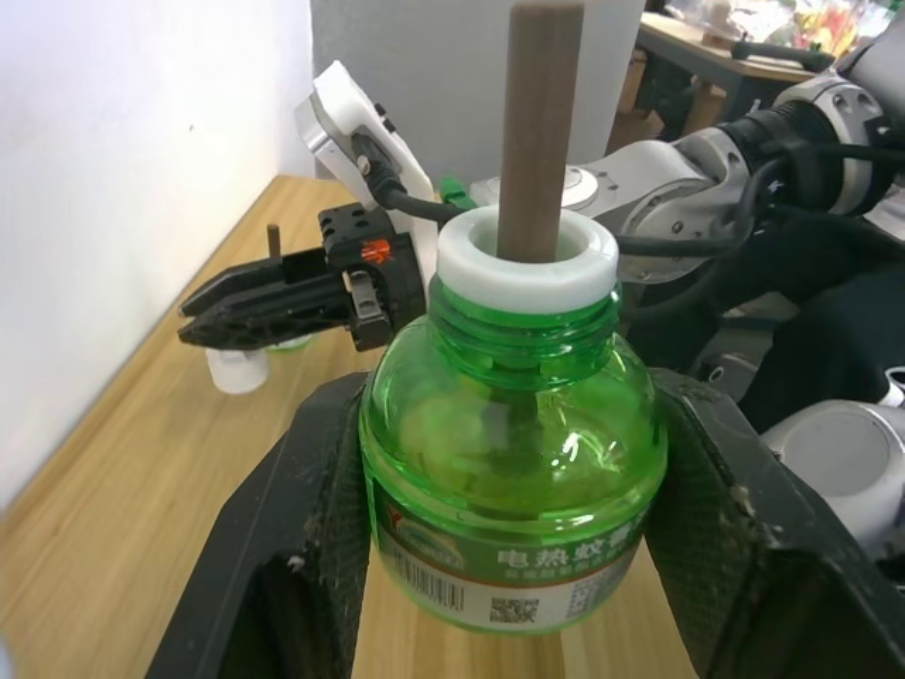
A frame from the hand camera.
width of the bottle at pixel (514, 437) in scene: 4 cm
larger camera distance the bottle at pixel (514, 437) or the white cap at pixel (236, 371): The white cap
